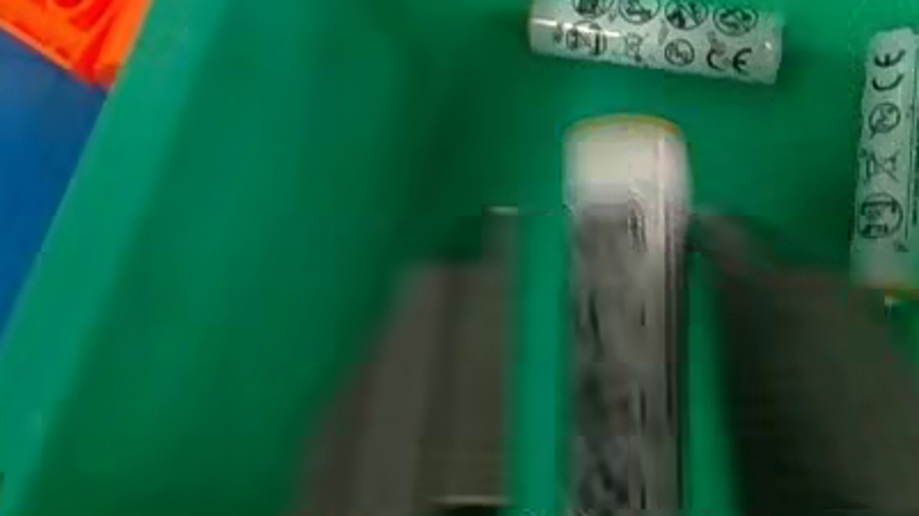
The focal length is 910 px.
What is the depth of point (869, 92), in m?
0.171
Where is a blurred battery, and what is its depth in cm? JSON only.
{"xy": [624, 342], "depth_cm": 9.8}
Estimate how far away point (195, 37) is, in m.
0.115
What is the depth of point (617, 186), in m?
0.104
